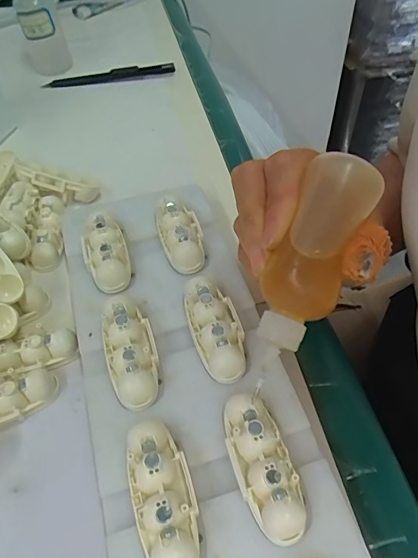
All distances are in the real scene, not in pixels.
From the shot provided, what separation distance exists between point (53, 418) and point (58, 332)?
0.152 ft

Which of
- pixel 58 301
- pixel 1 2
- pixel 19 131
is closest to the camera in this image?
pixel 58 301

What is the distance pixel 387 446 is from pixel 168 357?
12.1cm

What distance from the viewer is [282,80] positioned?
104.2 cm

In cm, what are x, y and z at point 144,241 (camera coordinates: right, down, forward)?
(-4.2, -2.4, 28.5)

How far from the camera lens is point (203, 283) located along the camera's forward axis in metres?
0.241

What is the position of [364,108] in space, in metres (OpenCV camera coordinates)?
(0.421, -0.460, 1.172)

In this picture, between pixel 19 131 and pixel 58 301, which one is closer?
pixel 58 301

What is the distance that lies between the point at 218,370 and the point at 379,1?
41.49 inches

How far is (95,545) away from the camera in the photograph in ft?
0.636

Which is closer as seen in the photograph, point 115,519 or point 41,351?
point 115,519

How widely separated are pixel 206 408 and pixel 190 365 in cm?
2.5

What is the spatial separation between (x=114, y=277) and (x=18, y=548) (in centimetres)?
13.7

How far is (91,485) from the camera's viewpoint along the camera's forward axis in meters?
0.209

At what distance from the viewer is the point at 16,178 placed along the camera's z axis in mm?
335

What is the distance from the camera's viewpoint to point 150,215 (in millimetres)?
303

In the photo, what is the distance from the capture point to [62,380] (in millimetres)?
243

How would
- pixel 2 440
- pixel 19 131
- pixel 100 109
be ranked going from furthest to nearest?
pixel 100 109 > pixel 19 131 > pixel 2 440

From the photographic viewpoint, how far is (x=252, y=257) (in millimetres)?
202

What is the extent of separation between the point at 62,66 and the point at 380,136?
100.7 centimetres

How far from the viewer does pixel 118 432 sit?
0.205 metres

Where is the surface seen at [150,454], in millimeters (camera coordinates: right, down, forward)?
(-25, 74, 183)

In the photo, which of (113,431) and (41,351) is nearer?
(113,431)
